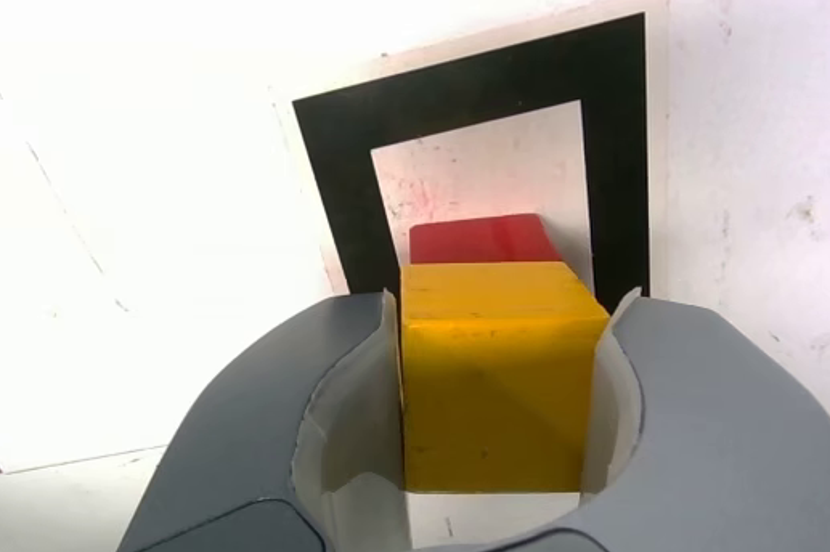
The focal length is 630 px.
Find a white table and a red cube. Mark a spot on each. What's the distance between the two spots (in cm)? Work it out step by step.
White table: pixel (126, 182), depth ~ 18.8 cm
Red cube: pixel (482, 239), depth ~ 18.0 cm
Difference across the image ~ 10.8 cm
Depth difference = 18.8 - 18.0 = 0.8 cm
Distance = sqrt(difference across the image**2 + depth difference**2) = sqrt(10.8**2 + 0.8**2) = 10.8 cm
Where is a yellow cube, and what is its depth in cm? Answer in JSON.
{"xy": [498, 385], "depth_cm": 10.9}
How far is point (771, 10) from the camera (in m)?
0.163
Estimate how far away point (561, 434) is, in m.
0.113
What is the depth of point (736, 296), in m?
0.209
